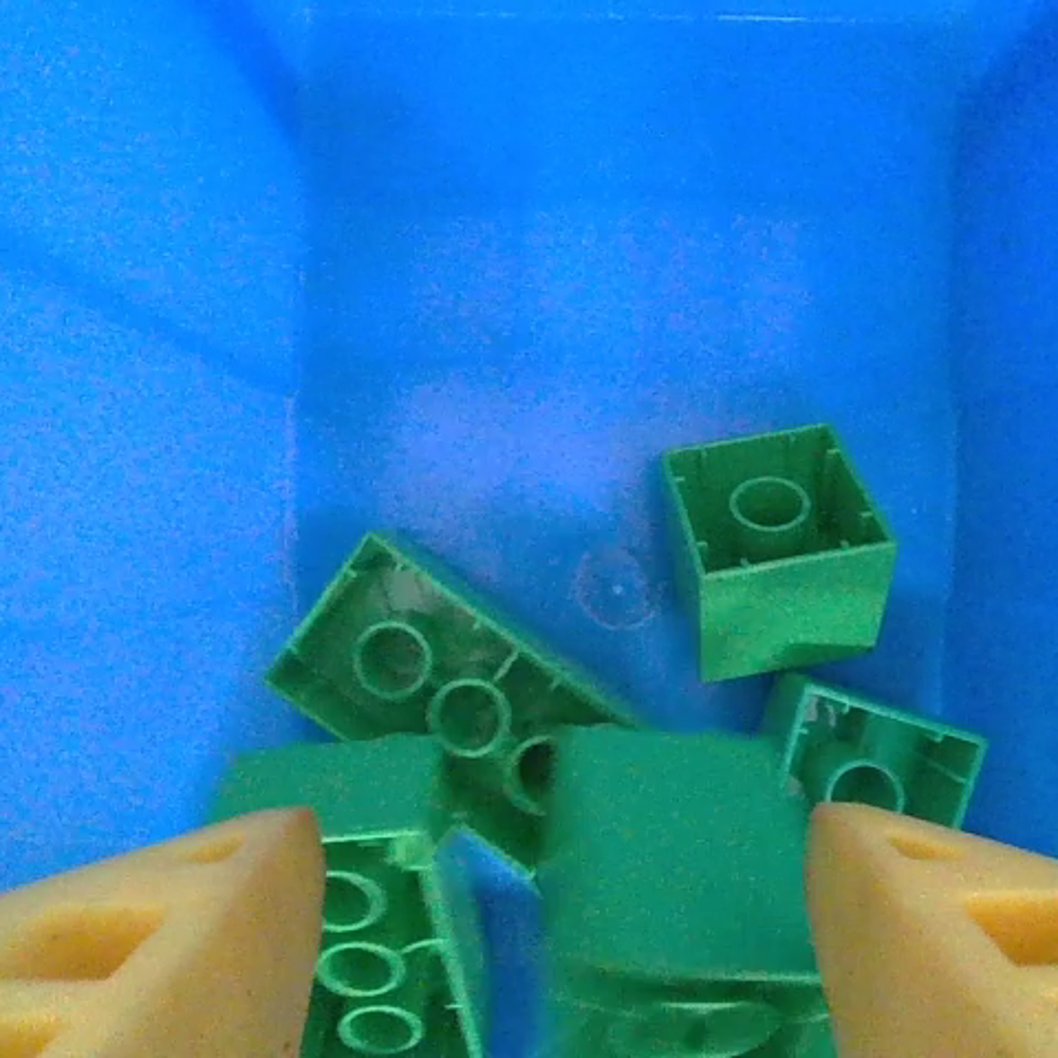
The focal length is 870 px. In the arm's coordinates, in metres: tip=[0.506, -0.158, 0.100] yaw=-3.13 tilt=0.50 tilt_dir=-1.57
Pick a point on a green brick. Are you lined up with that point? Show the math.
Green brick: at (682, 862)
Where the gripper would land: (559, 789)
Error right in the image ≈ 0.016 m
Error up in the image ≈ -0.006 m
Image right, in the arm's axes = (cos(yaw), sin(yaw)) = (cos(-3.13), sin(-3.13)) = (-1.000, -0.012)
Image up, in the arm's axes = (-sin(yaw), cos(yaw)) = (0.012, -1.000)
Move = error right × image right + error up × image up = 0.016 × (-1.000, -0.012) + (-0.006) × (0.012, -1.000) = (-0.016, 0.006) m
Goal = tip + move = (0.506, -0.158) + (-0.016, 0.006) = (0.490, -0.152) m
Distance to move = √((-0.016)² + 0.006²) = 0.017 m
Lined up (within 0.02 m)? 0.017 < 0.02, so yes
